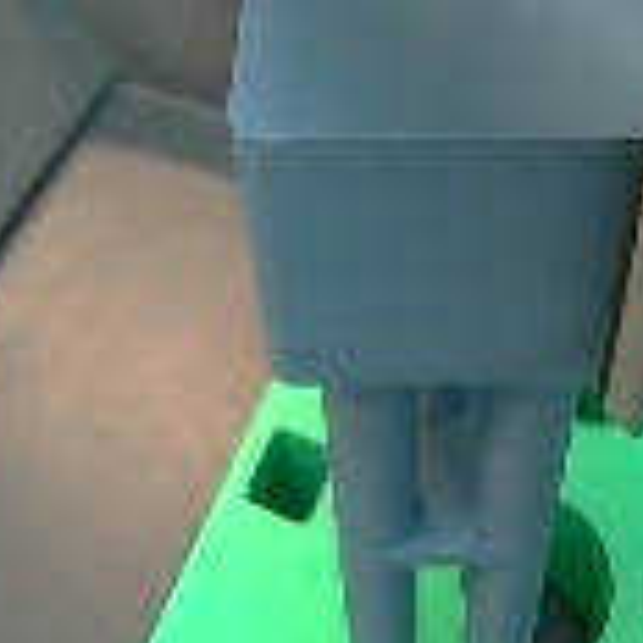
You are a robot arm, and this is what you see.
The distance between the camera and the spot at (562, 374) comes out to 0.143 meters.
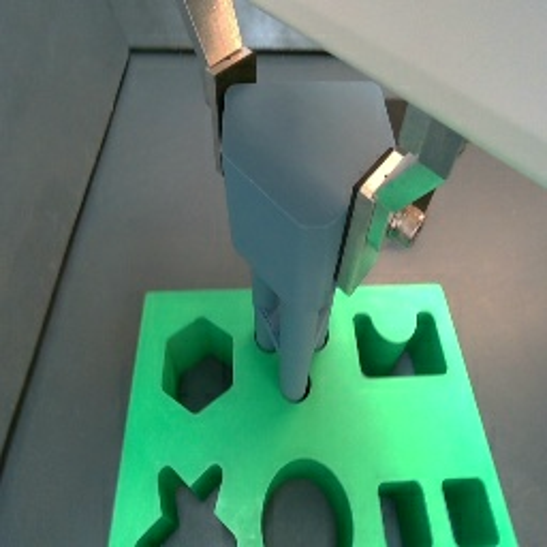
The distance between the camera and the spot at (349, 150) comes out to 0.131 meters.
